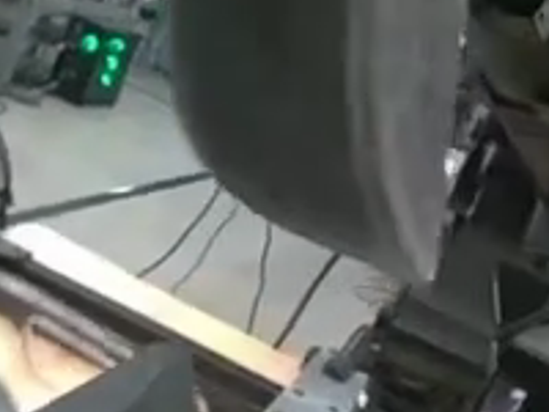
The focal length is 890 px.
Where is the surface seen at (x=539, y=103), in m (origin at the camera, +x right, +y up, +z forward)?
(0.096, 0.037, 0.314)

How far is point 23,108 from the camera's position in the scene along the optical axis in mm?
4796

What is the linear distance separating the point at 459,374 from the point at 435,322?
0.041 m

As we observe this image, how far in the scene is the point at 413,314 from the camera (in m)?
0.602

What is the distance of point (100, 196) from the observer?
390.8 centimetres

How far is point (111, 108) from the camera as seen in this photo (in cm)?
547.6

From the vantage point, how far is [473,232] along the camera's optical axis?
40.4 centimetres

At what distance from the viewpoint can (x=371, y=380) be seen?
2.082ft

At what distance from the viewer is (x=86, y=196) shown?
3843 mm

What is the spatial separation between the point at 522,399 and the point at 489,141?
0.640 meters

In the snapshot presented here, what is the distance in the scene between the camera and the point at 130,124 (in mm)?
5331

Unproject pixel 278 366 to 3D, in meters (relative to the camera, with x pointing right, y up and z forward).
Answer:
(0.005, -0.139, 0.774)

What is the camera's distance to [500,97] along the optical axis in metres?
0.322

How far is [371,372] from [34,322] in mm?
253

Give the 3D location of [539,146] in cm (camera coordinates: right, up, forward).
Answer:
(10.3, 2.3, 33.7)
